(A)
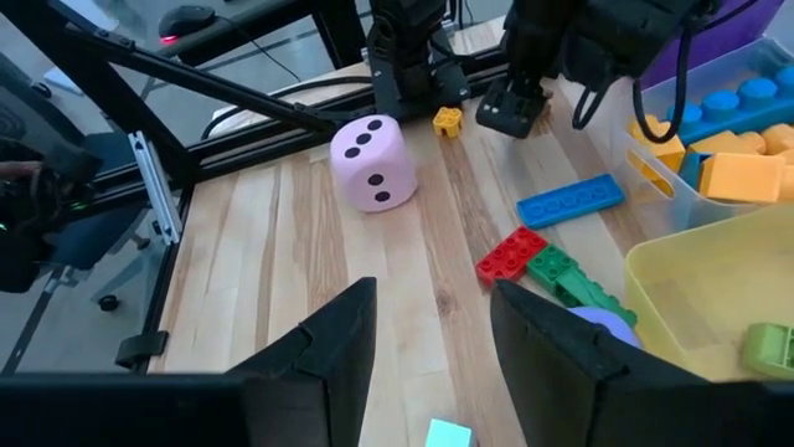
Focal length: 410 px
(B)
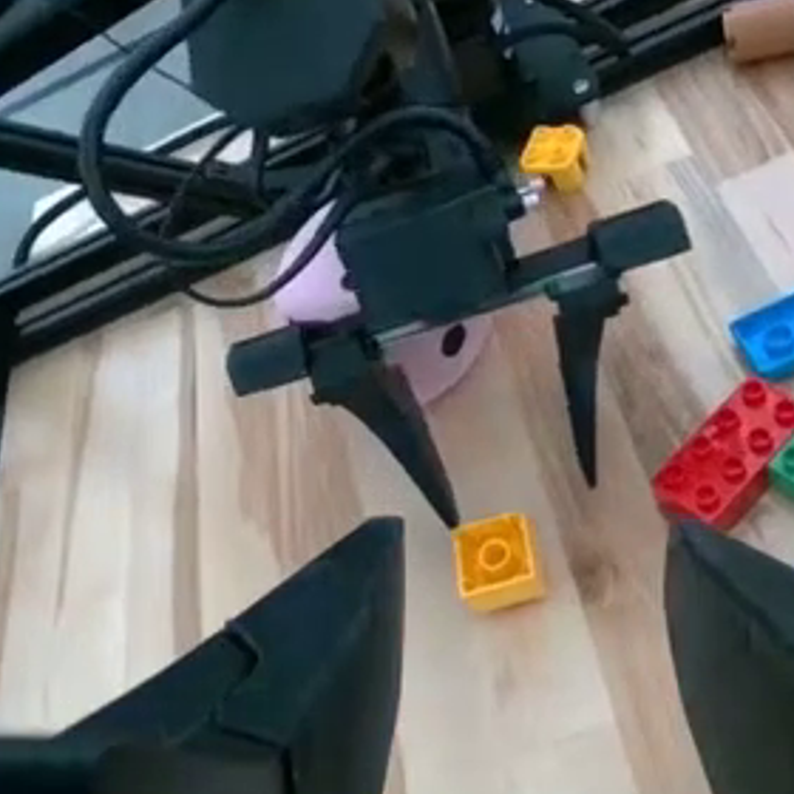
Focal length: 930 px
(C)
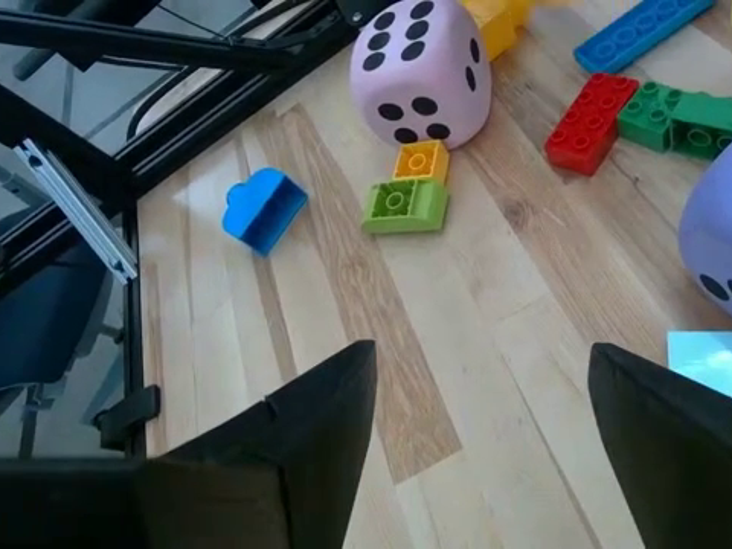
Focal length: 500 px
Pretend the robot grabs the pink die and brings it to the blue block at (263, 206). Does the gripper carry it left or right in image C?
Left

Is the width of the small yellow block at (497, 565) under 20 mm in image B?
Nope

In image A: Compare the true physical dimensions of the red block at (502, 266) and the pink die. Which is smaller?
The red block

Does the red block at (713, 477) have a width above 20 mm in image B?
Yep

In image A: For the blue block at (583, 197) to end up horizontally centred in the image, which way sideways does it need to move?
Left

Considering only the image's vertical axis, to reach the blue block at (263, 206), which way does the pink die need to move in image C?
Down

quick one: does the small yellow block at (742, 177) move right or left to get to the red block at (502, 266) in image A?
Left

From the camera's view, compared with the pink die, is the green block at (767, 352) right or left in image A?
Right

